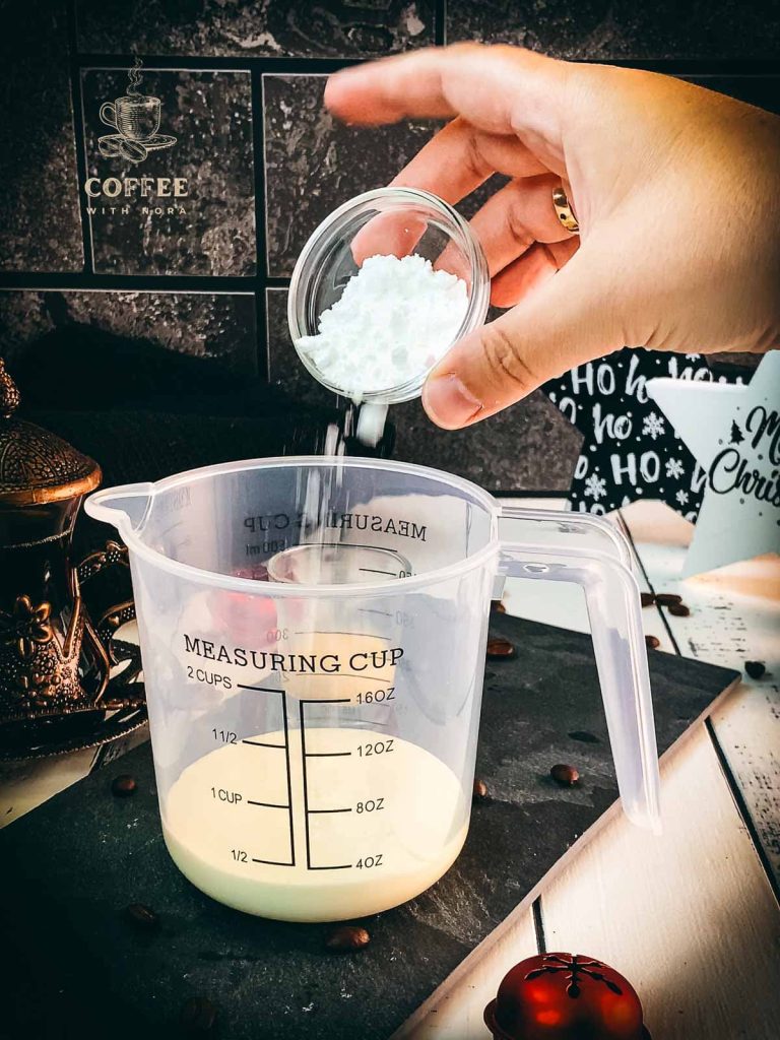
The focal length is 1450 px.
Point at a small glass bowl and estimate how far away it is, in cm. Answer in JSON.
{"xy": [399, 240], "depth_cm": 46.5}
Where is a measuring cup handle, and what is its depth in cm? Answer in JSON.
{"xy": [610, 660], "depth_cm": 34.4}
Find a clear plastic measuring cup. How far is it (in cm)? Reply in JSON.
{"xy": [344, 669], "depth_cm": 33.1}
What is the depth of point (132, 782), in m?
0.39
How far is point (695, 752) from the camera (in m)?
0.43
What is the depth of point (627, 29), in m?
0.63
